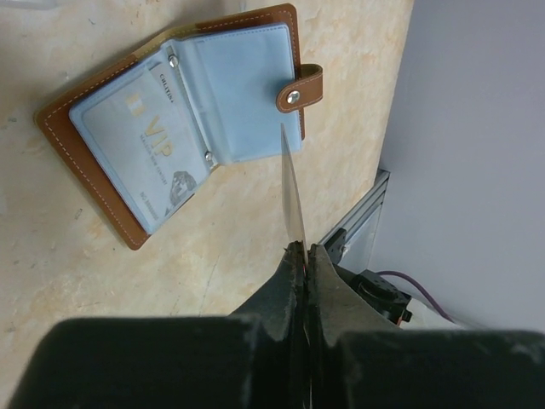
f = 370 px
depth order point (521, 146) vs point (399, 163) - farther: Point (399, 163)
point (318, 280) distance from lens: 3.9 inches
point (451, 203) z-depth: 27.5 inches
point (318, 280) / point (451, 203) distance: 27.2 inches
